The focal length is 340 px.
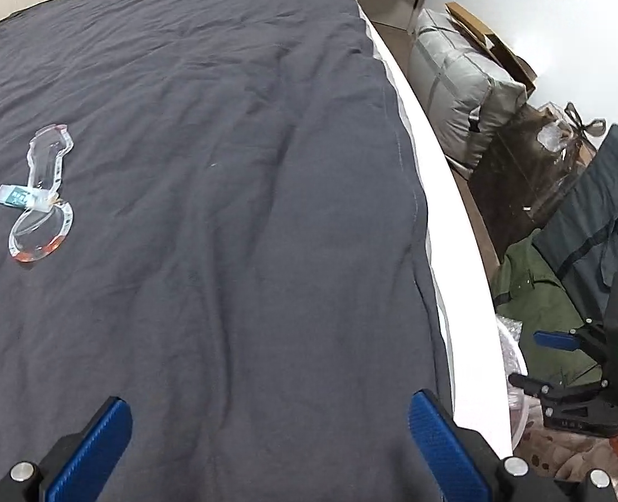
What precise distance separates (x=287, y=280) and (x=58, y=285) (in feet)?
0.50

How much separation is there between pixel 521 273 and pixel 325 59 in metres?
0.57

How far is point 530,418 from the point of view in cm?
43.0

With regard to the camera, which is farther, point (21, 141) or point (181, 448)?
point (21, 141)

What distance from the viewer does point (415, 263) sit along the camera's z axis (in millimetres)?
207

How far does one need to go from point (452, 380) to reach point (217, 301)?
0.15 metres

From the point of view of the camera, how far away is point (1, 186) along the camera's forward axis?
0.729 ft

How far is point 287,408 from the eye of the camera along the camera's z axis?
151 mm

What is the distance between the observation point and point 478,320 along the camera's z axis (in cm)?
22.6

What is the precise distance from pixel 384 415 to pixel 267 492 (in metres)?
0.07

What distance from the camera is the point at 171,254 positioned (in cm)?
20.3

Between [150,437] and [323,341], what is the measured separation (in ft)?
0.34

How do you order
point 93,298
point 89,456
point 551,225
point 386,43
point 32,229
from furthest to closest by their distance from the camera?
point 386,43, point 551,225, point 32,229, point 93,298, point 89,456

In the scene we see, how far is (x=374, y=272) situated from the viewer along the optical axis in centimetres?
19.2

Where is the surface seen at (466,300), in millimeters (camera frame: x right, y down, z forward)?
(117, 32, 234)

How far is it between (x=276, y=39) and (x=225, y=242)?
364 mm

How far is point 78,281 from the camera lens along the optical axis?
0.18m

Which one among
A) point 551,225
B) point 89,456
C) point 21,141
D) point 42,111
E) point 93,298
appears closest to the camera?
point 89,456

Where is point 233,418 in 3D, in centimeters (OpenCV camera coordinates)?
(-3.7, 8.3, 15.3)

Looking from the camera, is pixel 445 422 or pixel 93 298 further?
pixel 93 298

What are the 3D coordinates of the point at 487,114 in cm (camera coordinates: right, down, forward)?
(53.7, -42.4, 87.0)

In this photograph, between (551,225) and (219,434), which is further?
(551,225)

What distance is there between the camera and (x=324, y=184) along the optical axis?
0.24 meters
